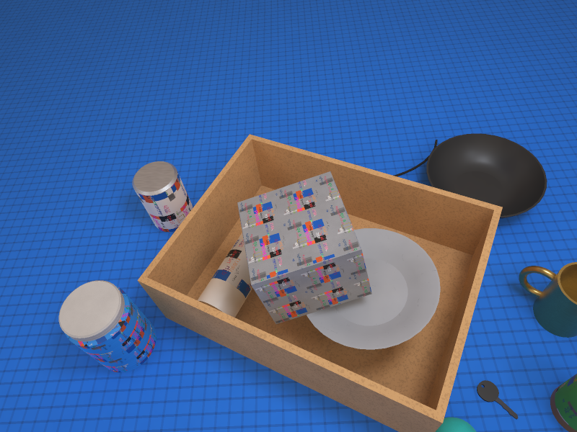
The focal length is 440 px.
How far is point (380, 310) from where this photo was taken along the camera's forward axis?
1.809 ft

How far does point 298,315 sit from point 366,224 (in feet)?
0.827

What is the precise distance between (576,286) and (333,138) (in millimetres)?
481

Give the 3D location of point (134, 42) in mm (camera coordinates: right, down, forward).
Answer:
(-411, -465, 1161)

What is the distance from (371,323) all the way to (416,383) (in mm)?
115

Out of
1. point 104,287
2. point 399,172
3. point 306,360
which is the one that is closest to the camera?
point 306,360

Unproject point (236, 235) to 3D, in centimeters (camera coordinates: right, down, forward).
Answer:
(-9.0, 3.4, 74.7)

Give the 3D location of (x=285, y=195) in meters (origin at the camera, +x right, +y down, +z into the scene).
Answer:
(-0.004, -0.026, 0.547)

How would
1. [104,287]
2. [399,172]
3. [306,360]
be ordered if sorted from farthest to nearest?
1. [399,172]
2. [104,287]
3. [306,360]

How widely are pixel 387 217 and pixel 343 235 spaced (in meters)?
0.248

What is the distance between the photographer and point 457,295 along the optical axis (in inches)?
25.38

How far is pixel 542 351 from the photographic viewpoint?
1.932ft

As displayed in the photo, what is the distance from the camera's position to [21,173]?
89.6 centimetres

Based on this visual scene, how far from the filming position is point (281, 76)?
101.0 centimetres

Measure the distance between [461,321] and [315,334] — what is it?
0.694 ft

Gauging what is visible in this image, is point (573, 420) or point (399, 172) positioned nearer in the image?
point (573, 420)

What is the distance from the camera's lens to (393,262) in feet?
1.934

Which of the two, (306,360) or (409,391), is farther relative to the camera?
(409,391)

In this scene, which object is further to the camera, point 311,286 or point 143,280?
point 143,280

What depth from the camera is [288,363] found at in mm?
541

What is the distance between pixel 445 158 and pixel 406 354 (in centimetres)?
36.6

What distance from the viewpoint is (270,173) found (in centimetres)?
76.8

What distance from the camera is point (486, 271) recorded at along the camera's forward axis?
667 mm
